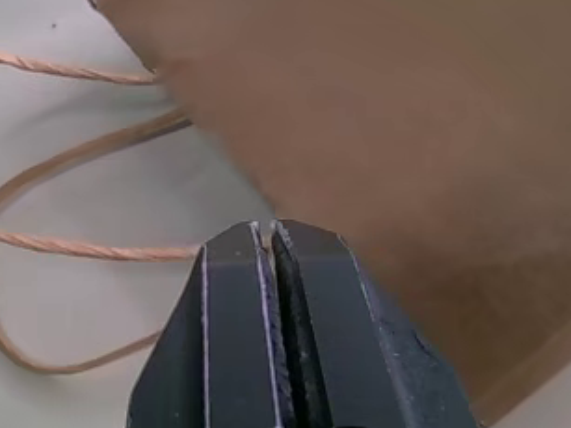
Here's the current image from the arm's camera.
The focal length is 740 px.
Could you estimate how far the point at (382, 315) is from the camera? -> Approximately 7.6 centimeters.
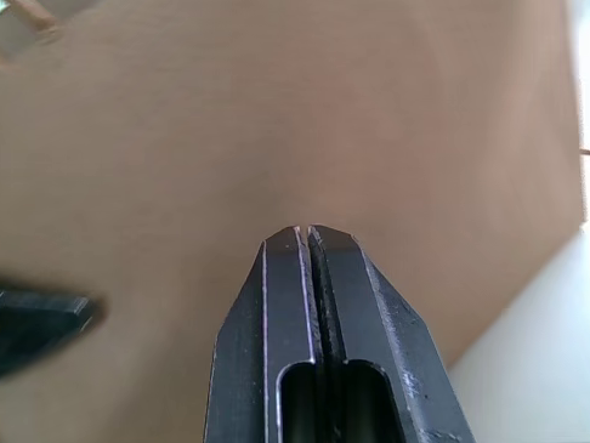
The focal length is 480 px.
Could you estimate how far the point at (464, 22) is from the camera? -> Approximately 11.2 centimeters.
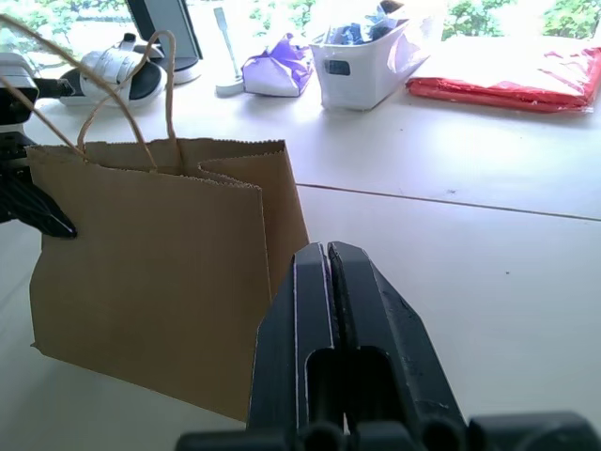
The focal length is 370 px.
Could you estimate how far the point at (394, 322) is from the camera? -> Approximately 6.6 centimeters.
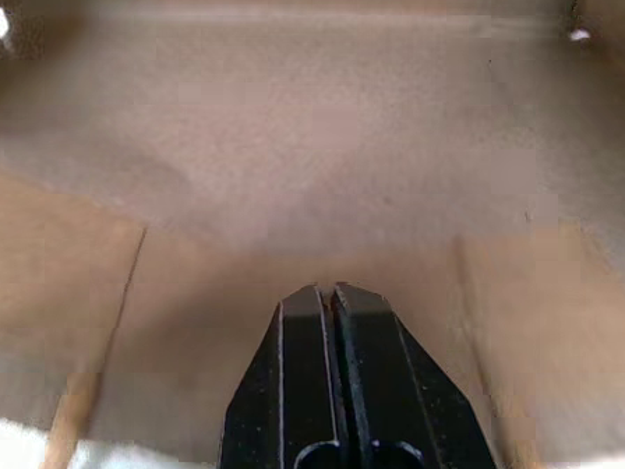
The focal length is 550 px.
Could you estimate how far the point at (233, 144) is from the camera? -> Approximately 14.1 centimeters.
